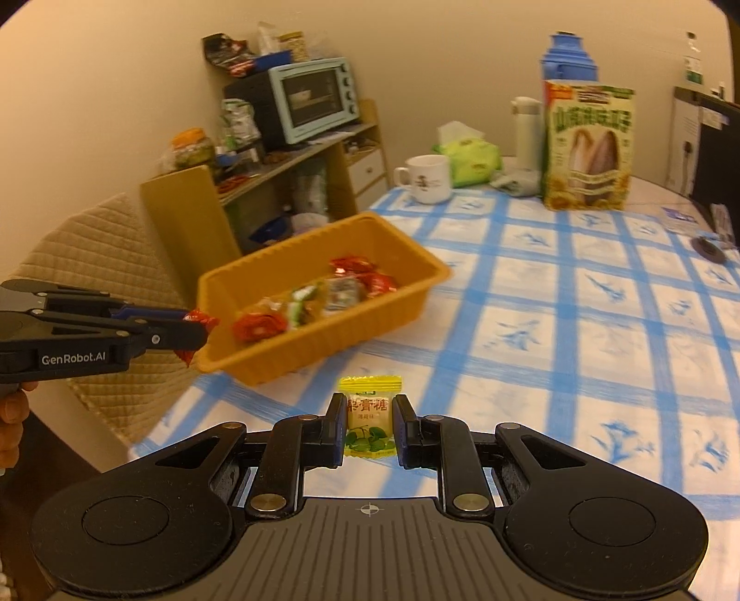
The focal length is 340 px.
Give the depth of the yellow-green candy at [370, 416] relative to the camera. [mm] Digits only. 132
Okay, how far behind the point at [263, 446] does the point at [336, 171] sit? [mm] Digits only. 1150
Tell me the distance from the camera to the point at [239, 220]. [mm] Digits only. 1270
